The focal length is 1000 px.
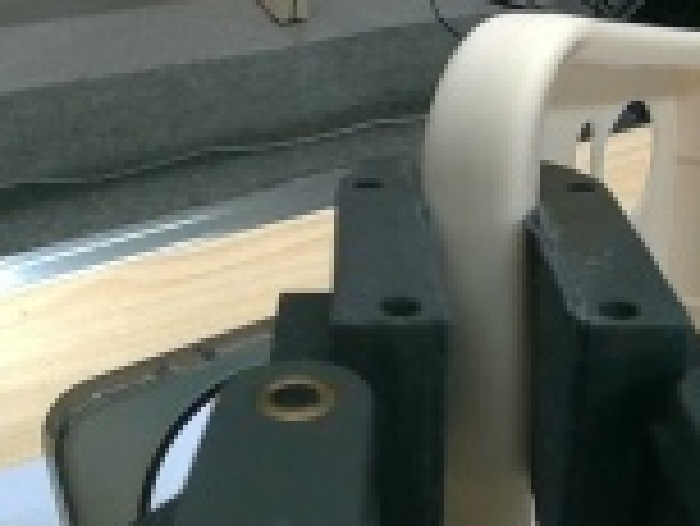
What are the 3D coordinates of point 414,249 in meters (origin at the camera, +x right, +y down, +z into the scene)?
(0.006, -0.001, 0.090)

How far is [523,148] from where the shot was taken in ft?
0.32

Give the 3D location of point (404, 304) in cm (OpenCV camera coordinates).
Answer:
(0.5, 0.3, 8.2)

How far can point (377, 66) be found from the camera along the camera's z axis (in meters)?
1.79

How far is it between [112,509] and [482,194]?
4.50 inches

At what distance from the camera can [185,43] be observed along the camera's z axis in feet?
5.86

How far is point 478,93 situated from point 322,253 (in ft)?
1.16

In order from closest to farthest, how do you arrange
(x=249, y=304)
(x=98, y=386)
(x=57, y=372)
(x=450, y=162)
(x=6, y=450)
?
1. (x=450, y=162)
2. (x=98, y=386)
3. (x=6, y=450)
4. (x=57, y=372)
5. (x=249, y=304)

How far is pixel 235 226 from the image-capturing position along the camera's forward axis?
1454mm

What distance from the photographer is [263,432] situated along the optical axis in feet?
0.23

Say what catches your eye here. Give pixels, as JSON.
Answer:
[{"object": "case", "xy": [583, 84]}]

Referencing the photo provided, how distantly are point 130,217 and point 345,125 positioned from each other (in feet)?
1.33

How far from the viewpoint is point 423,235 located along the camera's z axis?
0.09m

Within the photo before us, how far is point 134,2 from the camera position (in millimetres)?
1878

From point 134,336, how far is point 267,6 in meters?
1.58

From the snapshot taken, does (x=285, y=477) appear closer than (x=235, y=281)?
Yes

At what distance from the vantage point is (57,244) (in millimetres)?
1399

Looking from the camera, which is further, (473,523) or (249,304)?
(249,304)
